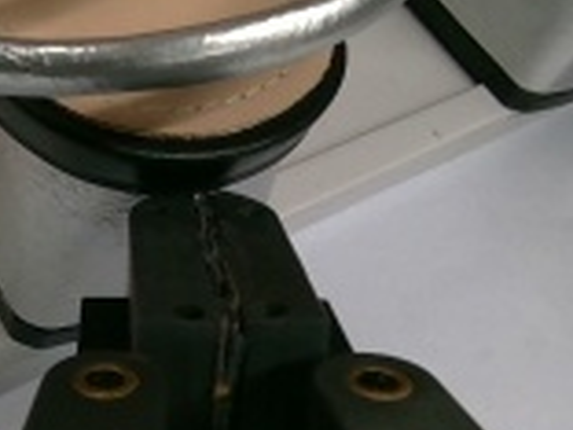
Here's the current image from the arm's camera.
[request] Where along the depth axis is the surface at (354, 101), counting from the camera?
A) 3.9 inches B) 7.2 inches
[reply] B) 7.2 inches
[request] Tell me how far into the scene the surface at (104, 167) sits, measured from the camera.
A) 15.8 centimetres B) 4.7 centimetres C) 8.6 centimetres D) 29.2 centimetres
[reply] C) 8.6 centimetres
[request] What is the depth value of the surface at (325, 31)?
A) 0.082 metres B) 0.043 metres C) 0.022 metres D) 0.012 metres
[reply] A) 0.082 metres
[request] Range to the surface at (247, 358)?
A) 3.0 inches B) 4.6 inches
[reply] A) 3.0 inches
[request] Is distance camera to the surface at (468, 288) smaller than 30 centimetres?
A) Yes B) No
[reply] A) Yes
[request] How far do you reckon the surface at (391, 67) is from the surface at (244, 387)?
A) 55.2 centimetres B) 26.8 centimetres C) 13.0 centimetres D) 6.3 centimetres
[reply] C) 13.0 centimetres
